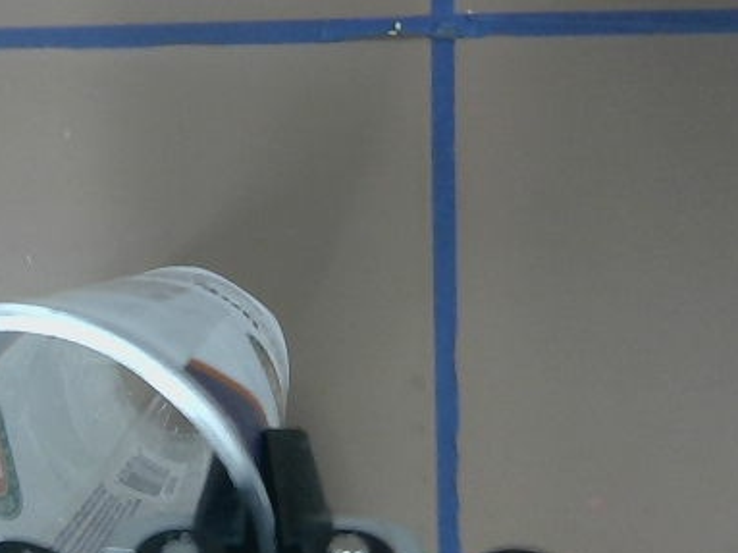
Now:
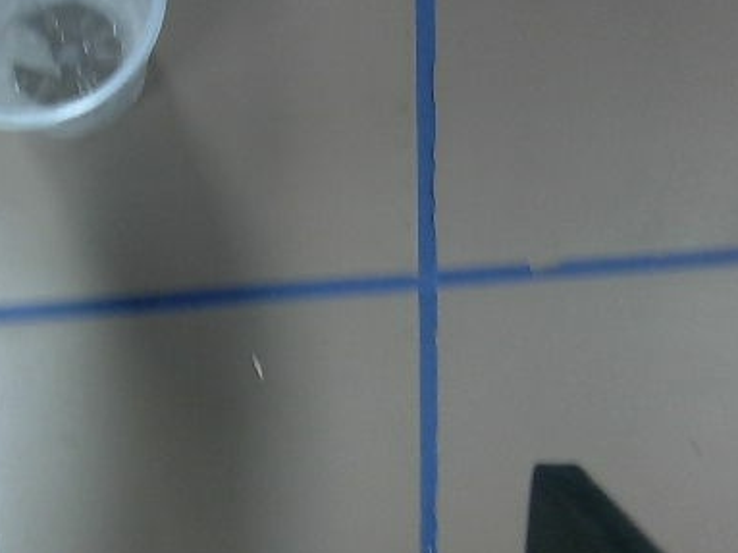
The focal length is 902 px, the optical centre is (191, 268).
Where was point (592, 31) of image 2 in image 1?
[653, 304]
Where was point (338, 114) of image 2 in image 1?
[340, 389]
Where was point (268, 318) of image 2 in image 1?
out of view
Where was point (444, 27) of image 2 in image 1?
[469, 293]
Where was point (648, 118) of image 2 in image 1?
[726, 409]
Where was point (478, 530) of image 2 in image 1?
out of view
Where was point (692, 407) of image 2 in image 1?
out of view
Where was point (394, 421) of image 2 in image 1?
out of view
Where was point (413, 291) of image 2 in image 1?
out of view
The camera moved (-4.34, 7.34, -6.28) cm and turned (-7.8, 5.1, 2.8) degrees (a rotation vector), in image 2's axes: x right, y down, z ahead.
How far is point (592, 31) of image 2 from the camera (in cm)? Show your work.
Same point in image 1: (653, 304)
Lens distortion: small
Corrected for the turn = (653, 304) rotated by (7.8, -5.1, -2.8) degrees = (556, 162)
Disparity in y = 162 - 31 = 131 px
Pixels from centre = 162 - 268 = -106 px
Depth = (focal length · move down - pixels from centre · move ahead) / disparity = (902 · 7.34 - (-106) · (-6.28)) / 131 = (6620.68 - 665.68) / 131 = 5955 / 131 = 45.5 cm
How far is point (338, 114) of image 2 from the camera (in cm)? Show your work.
Same point in image 1: (340, 389)
Lens distortion: small
Corrected for the turn = (340, 389) rotated by (7.8, -5.1, -2.8) degrees = (260, 260)
Disparity in y = 260 - 114 = 146 px
Pixels from centre = 260 - 268 = -8 px
Depth = (focal length · move down - pixels from centre · move ahead) / disparity = (902 · 7.34 - (-8) · (-6.28)) / 146 = (6620.68 - 50.24) / 146 = 6570.44 / 146 = 45.0 cm
